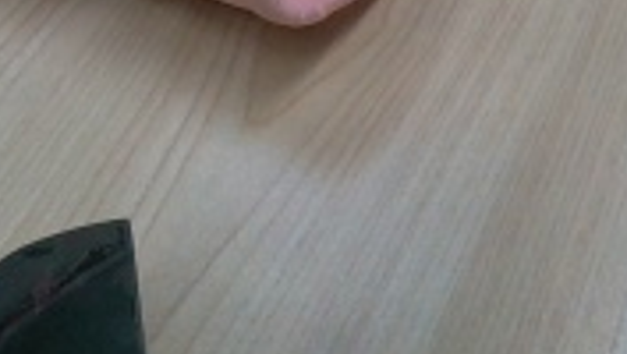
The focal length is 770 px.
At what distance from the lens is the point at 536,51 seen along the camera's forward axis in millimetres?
146

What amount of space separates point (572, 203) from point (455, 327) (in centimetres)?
3.0

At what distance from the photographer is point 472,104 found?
14.1 cm

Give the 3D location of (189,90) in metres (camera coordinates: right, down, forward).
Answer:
(-0.023, -0.016, 0.155)

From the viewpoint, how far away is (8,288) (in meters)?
0.077

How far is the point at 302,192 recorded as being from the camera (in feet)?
0.449

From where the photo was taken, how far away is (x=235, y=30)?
162mm

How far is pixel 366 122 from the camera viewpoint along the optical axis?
14.3cm

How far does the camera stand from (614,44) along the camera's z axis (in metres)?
0.144

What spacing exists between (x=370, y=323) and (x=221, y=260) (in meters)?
0.028

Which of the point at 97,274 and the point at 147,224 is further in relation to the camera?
the point at 147,224

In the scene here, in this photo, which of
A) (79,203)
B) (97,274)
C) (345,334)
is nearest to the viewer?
(97,274)

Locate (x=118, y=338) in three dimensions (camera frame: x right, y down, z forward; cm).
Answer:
(-2.1, 1.8, 8.6)

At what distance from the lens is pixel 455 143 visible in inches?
5.39

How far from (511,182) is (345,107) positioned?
1.37 inches

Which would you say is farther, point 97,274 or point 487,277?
point 487,277

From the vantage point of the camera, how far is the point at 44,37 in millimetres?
170

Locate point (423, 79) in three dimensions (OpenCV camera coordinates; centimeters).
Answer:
(2.1, -1.8, 14.7)

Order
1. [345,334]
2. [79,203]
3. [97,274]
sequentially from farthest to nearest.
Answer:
[79,203]
[345,334]
[97,274]

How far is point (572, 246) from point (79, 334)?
78mm

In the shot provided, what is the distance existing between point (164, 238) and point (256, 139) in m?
0.025
